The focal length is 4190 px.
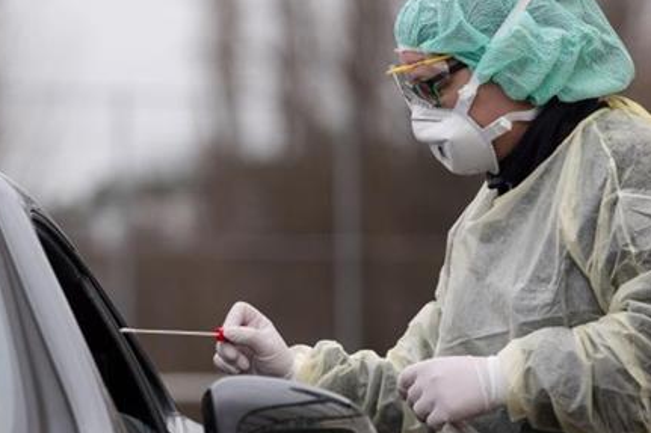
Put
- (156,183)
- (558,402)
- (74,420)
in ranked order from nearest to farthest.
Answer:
(74,420) → (558,402) → (156,183)

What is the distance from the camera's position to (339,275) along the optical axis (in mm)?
38251

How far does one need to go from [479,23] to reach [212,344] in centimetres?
3052

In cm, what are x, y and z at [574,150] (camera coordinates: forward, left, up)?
(747, -44, 12)

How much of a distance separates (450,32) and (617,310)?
95 centimetres

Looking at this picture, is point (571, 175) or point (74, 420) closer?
point (74, 420)

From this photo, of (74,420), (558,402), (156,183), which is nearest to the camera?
(74,420)

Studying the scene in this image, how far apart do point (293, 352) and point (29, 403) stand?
2.75 meters

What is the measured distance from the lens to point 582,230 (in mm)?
7265

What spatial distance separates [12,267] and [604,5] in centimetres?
3888

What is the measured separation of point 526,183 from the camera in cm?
765

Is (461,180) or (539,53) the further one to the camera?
(461,180)

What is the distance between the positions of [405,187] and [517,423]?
1242 inches

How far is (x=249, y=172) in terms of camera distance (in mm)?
38973

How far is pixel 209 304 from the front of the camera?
120 feet

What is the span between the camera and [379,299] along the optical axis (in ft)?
125

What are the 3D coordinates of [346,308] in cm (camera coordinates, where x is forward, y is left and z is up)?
(3797, -19, -84)

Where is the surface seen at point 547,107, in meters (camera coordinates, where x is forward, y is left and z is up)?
(7.72, -0.41, 0.20)

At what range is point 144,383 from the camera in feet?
26.5

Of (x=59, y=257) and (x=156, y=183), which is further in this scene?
(x=156, y=183)

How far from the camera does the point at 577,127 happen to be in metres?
7.58

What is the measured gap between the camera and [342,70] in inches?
1638

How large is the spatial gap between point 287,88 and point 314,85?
16.3 inches
